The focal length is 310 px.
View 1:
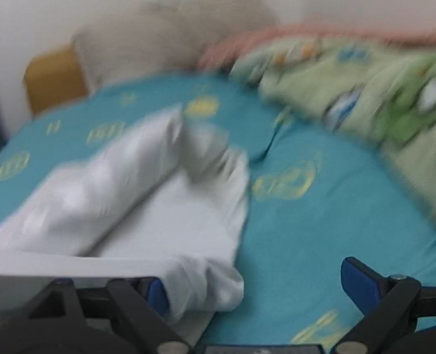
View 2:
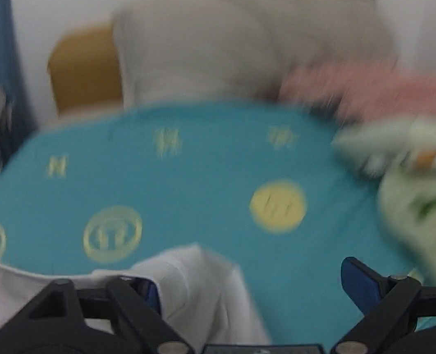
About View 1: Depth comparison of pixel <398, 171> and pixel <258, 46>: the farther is pixel <258, 46>.
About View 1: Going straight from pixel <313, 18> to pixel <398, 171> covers 98.7 centimetres.
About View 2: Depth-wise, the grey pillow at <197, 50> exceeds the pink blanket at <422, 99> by 26.2 centimetres.
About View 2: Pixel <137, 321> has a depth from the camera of 6.7 centimetres.
